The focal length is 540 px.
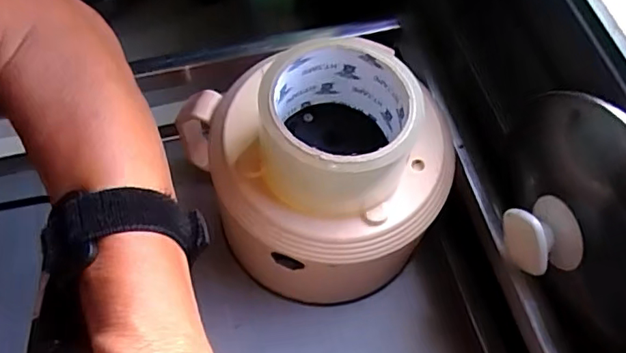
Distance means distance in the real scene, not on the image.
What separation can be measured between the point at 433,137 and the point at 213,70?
0.599 ft

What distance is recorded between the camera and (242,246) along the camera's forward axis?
41.8 centimetres

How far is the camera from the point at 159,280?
0.214m

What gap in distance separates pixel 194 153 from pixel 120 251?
23.9cm

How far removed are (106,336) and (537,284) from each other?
275 millimetres

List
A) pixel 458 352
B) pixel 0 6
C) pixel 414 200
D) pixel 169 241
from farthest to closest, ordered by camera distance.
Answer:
1. pixel 458 352
2. pixel 414 200
3. pixel 0 6
4. pixel 169 241

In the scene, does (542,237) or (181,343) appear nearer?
(181,343)

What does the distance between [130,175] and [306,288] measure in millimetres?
225

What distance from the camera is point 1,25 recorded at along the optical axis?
0.826 feet

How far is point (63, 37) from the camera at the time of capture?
0.264m

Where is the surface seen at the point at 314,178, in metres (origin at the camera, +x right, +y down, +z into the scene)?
(0.001, 0.001, 0.336)

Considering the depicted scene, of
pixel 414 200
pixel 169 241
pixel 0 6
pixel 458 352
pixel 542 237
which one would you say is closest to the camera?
pixel 169 241

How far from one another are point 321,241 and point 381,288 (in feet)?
0.432

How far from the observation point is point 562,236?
1.009 feet

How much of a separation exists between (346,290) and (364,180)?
13.0cm

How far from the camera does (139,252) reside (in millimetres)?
215

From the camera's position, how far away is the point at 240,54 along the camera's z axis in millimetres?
417

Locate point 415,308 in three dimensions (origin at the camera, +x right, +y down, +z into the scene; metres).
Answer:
(0.082, 0.105, 0.430)

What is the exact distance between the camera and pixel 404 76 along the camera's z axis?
31.6 cm

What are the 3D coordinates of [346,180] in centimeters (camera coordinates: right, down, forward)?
(2.0, 0.3, 33.4)

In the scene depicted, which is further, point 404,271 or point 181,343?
point 404,271

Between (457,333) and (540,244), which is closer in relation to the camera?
(540,244)

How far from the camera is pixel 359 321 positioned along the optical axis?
1.422ft
